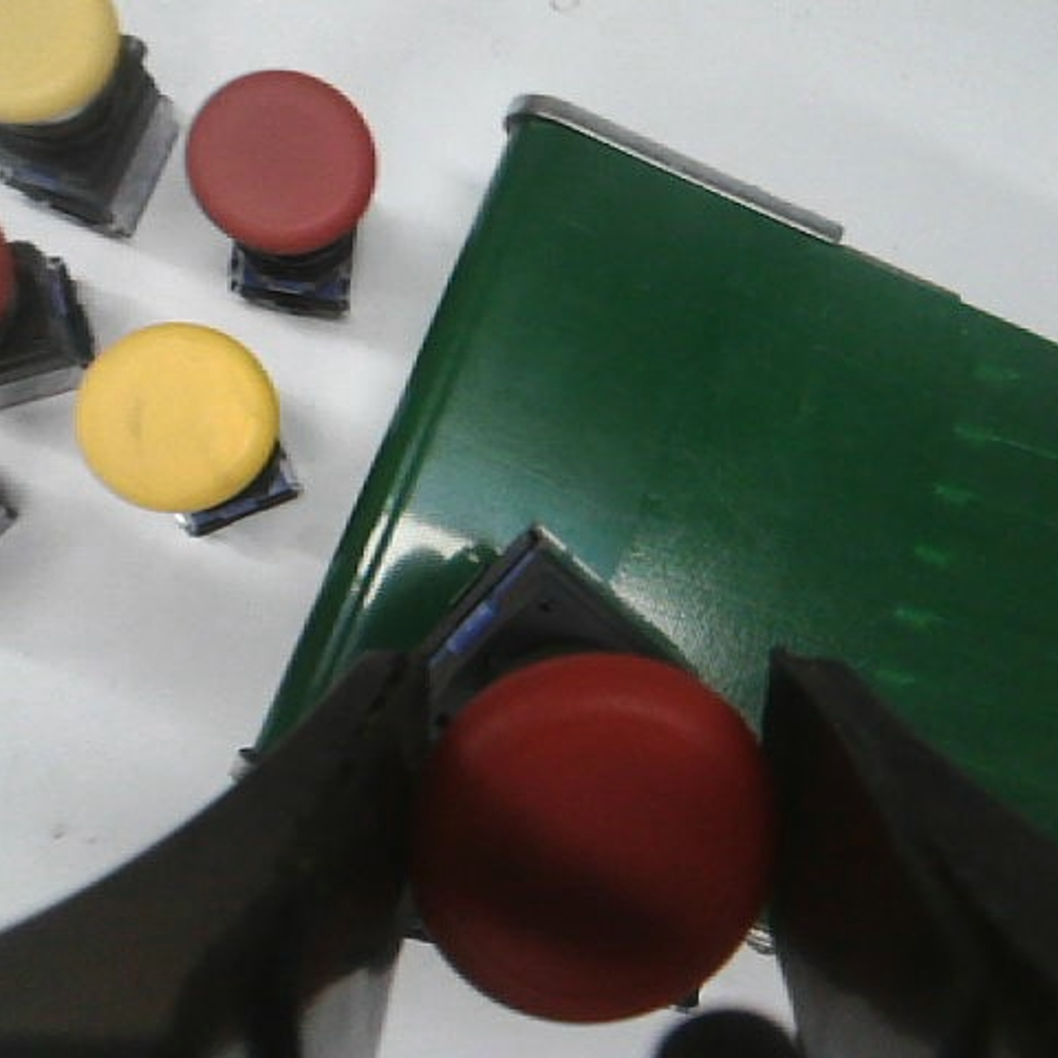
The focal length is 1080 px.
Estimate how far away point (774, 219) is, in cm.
24.9
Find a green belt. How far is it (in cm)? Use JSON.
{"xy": [840, 508], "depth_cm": 24.6}
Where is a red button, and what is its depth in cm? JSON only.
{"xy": [594, 847], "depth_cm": 10.9}
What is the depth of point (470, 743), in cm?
11.1
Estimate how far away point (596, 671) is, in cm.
11.4
